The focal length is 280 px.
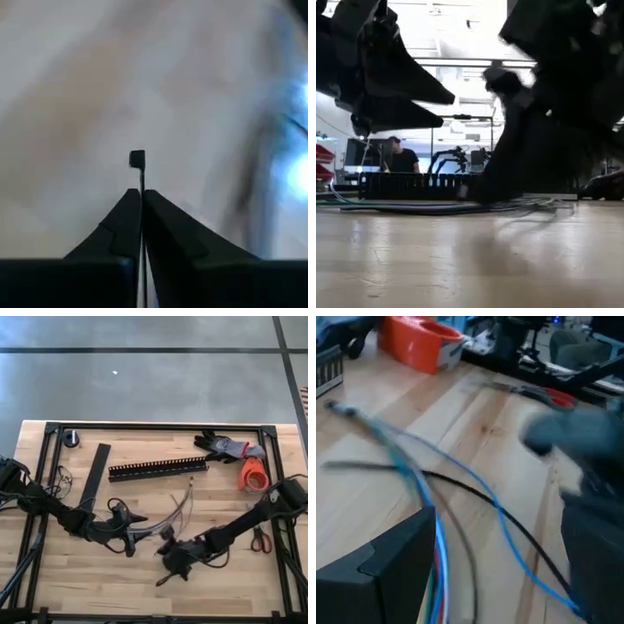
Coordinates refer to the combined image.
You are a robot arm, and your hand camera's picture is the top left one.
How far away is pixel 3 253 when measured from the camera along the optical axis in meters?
0.093

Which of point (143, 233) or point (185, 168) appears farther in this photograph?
point (185, 168)

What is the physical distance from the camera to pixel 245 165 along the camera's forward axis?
189 millimetres

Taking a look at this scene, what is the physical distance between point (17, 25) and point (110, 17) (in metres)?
0.053

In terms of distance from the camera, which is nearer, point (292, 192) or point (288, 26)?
point (292, 192)

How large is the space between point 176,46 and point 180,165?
0.251 feet

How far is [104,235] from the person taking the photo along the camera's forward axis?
0.220 feet

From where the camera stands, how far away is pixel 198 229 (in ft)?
0.240

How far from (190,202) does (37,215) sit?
8.1cm

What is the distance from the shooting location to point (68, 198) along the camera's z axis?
11.2 cm

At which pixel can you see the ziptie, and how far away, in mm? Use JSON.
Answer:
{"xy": [138, 158], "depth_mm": 138}

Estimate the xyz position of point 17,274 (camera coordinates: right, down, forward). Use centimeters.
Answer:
(-1.7, 1.5, 3.2)

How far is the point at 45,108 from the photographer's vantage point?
11.4cm

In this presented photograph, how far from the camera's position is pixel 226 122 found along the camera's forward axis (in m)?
0.189

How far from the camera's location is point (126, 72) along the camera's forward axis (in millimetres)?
147

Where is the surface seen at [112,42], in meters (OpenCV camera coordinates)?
(-0.022, -0.059, 0.145)

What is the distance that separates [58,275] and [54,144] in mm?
88

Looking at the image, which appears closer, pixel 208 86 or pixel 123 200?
pixel 123 200
